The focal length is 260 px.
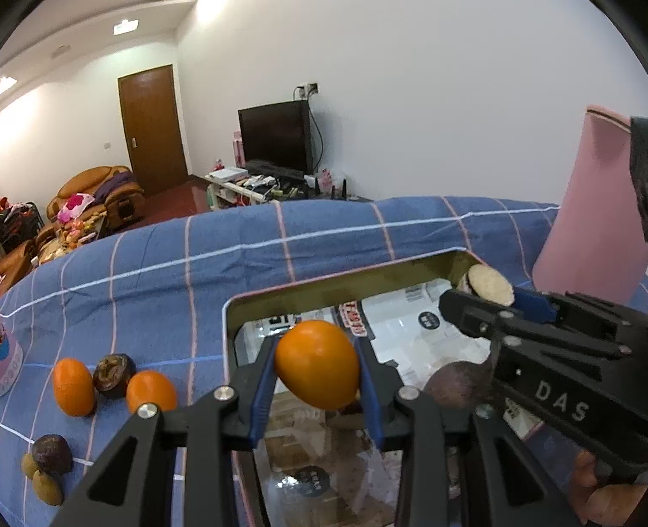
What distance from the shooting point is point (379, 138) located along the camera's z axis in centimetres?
116.3

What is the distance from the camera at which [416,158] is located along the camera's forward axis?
3.486 ft

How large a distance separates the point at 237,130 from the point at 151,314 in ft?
8.061

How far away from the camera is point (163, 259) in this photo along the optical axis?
20.7 centimetres

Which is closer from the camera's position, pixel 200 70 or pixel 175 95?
pixel 200 70

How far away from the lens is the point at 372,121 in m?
1.144

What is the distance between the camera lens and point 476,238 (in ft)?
0.790

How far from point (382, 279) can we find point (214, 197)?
2.317m

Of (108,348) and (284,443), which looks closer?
(284,443)

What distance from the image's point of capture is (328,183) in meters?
1.363

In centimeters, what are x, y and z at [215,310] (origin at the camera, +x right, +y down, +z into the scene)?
(-8.9, 3.8, 20.0)

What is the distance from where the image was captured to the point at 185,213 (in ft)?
8.598

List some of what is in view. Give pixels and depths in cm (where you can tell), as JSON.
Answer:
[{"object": "blue checked cloth", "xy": [323, 230], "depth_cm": 22.7}, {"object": "metal tray", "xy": [344, 282], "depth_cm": 18.6}, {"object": "dark fruit", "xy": [114, 375], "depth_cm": 13.3}, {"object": "pink container", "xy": [596, 209]}, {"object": "orange fruit", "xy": [318, 365], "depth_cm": 9.1}]

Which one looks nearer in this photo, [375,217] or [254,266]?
[254,266]

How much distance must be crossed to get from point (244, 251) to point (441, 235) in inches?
7.30

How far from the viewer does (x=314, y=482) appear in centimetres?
10.2

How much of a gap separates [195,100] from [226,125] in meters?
1.072

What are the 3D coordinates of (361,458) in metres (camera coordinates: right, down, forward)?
(0.022, 0.107, 0.114)
